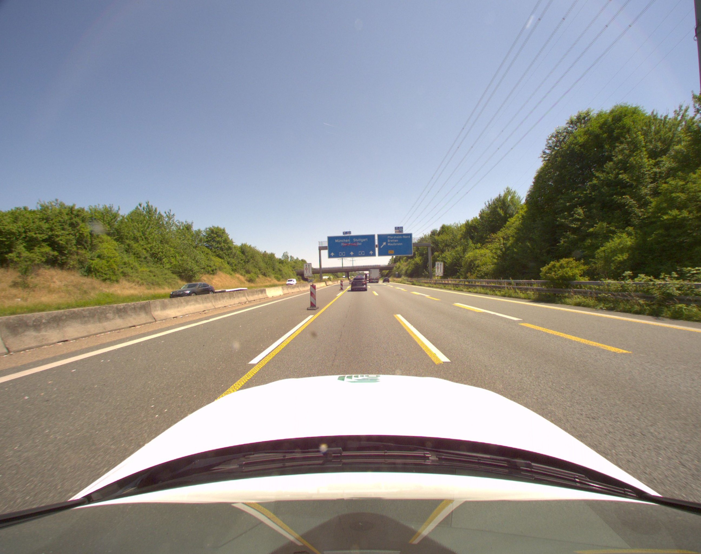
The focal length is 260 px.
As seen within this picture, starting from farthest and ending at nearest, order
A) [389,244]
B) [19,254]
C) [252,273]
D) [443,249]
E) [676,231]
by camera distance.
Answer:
[252,273]
[443,249]
[389,244]
[19,254]
[676,231]

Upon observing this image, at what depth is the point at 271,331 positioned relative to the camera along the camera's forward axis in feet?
25.0

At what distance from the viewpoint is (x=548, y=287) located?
15.3 metres

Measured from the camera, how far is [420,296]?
20.7 metres

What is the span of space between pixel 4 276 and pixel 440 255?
59768 mm

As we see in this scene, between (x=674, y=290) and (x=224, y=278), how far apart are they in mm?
68773

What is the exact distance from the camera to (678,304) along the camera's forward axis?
8711mm

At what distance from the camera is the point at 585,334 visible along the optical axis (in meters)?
6.73

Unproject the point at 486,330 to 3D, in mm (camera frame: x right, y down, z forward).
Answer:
(3682, 1519, 7373)

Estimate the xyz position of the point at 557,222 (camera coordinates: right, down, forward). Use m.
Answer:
(17.03, -4.44, 22.14)

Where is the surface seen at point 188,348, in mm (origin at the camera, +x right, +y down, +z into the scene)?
(-3774, 1618, 5923)

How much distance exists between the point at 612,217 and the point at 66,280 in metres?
49.6

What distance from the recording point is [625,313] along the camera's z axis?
10.4 m

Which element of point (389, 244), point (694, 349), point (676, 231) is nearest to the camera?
point (694, 349)

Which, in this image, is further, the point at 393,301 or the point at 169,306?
the point at 393,301

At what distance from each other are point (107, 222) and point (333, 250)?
33.4 meters

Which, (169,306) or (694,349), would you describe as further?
(169,306)

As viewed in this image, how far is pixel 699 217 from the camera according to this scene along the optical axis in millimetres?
12150

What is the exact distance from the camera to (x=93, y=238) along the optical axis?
32857mm

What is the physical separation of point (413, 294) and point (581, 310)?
44.8 ft

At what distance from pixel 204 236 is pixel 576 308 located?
78.3 m

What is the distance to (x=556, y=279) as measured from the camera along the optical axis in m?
14.6

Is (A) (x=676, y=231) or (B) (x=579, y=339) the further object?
(A) (x=676, y=231)
